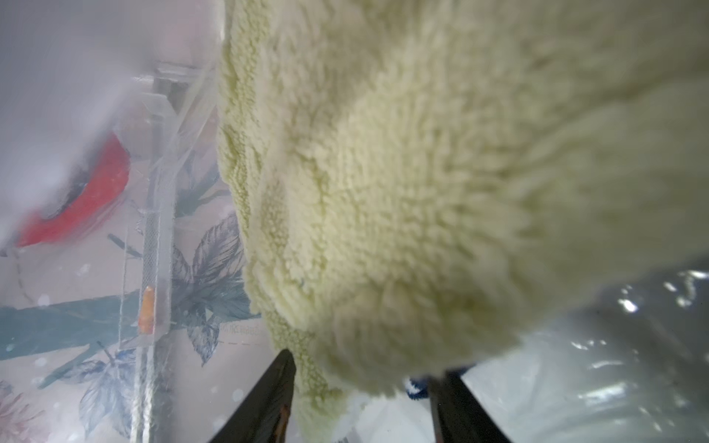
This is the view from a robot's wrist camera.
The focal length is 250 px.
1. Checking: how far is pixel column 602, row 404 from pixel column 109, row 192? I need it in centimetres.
77.9 centimetres
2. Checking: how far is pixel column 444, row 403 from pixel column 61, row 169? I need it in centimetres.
79.2 centimetres
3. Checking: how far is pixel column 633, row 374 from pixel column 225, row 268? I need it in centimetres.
64.9 centimetres
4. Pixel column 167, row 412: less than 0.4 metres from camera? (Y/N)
N
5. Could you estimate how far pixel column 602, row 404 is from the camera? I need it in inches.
3.8 inches
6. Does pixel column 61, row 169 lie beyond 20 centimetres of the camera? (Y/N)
Y
